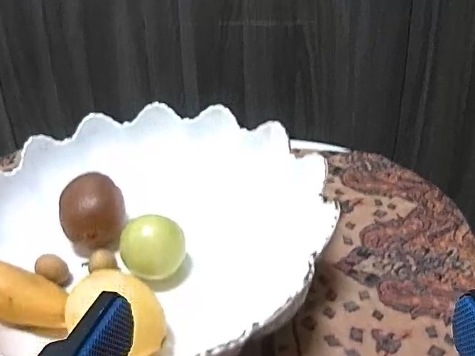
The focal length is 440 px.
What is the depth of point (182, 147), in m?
0.393
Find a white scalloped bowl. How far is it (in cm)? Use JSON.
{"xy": [248, 203], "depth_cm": 35.5}
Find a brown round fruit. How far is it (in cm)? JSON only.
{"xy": [94, 216], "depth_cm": 30.0}
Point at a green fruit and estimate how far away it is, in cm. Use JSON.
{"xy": [153, 245], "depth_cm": 27.8}
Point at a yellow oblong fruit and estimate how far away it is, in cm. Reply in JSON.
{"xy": [149, 319], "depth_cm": 22.6}
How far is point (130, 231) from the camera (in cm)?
28.1
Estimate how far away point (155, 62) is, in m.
0.736
